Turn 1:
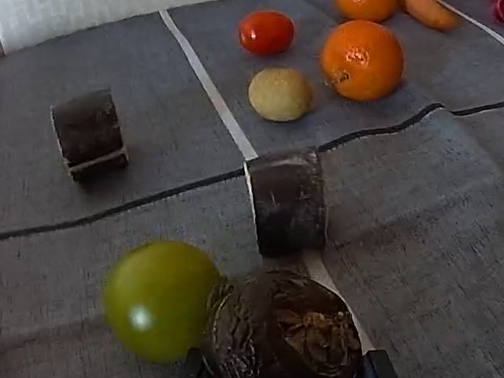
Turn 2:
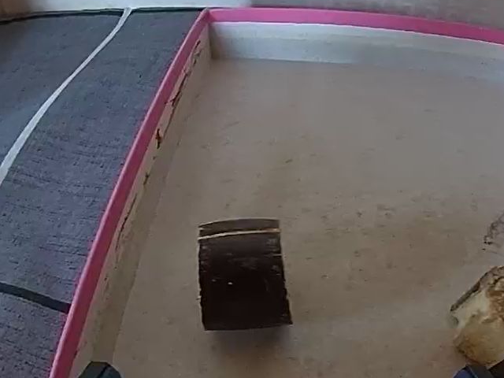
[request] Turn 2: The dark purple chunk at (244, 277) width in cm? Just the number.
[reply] 2.5
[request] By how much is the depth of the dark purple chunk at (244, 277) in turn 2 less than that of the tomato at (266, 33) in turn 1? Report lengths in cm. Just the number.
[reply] 11.6
